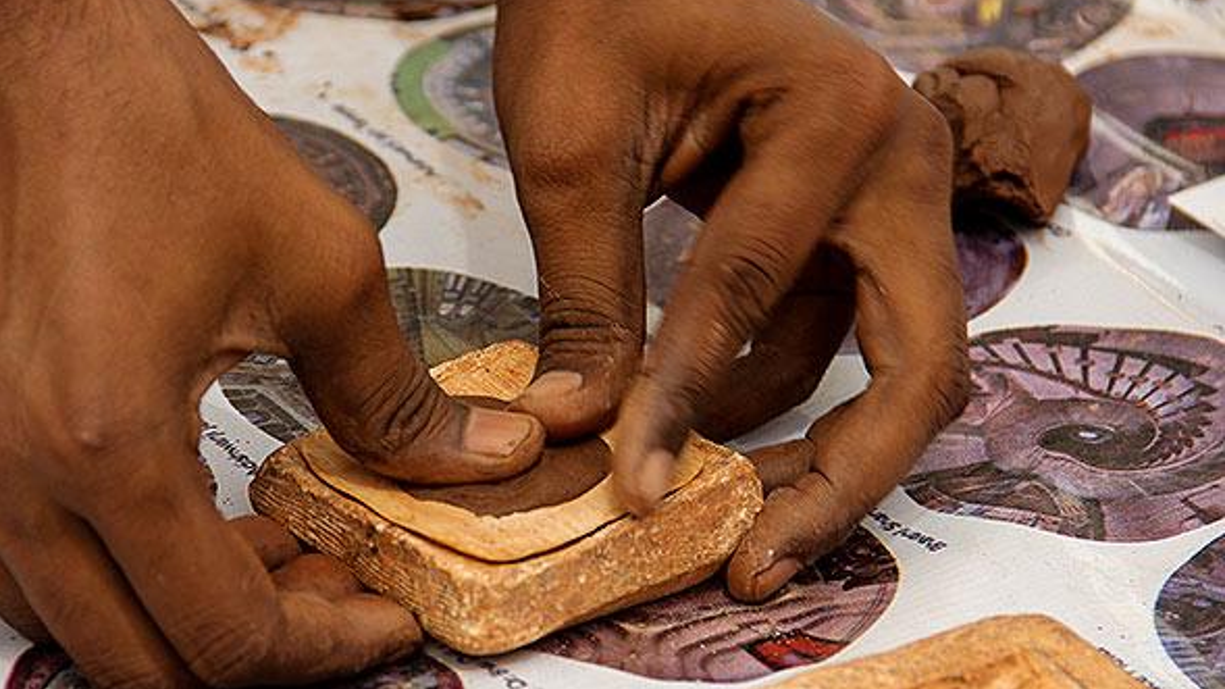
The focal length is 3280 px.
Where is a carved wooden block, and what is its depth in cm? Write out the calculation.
Position in the image: (506, 542)
Opposite edges: (256, 508), (739, 538)
Span in pixels = √((739 − 256)² + (538 − 508)²) = 484 px
Actual span ≈ 9.0 cm
Depth = focal length × actual span / span in pixels = 3280 × 9.0 / 484 = 61.0 cm
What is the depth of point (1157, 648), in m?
0.626
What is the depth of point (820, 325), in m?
0.682
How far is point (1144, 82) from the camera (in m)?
0.834
